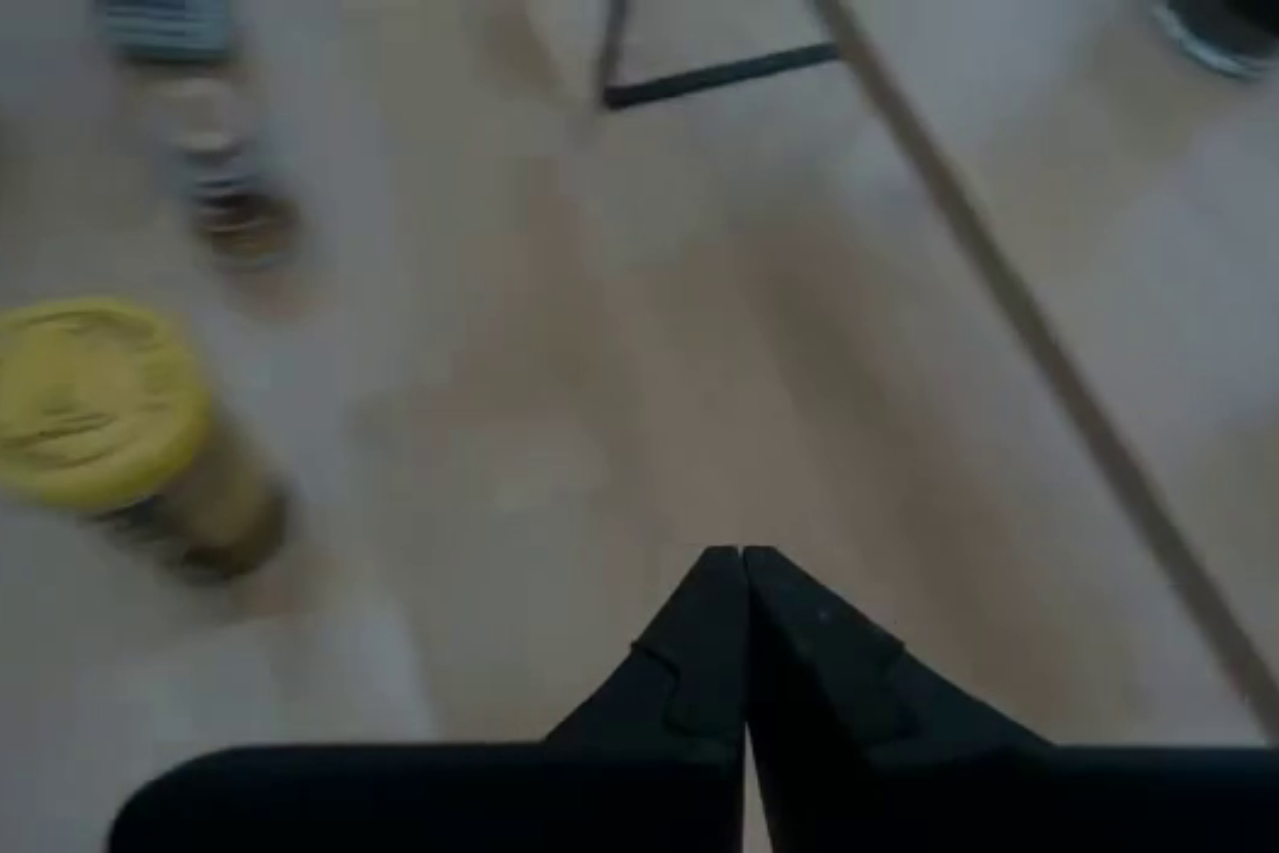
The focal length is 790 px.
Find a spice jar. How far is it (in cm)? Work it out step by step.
Location: (93, 427)
Edge pixels: (90, 517), (177, 334)
Span in pixels = sqrt((177 - 90)^2 + (517 - 334)^2) = 203 px
Real span: about 4.4 cm
Depth = focal length * real span / span in pixels = 790 * 4.4 / 203 = 17.1 cm
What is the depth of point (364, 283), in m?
0.310
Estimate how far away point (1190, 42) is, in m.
0.245
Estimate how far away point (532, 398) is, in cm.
31.0
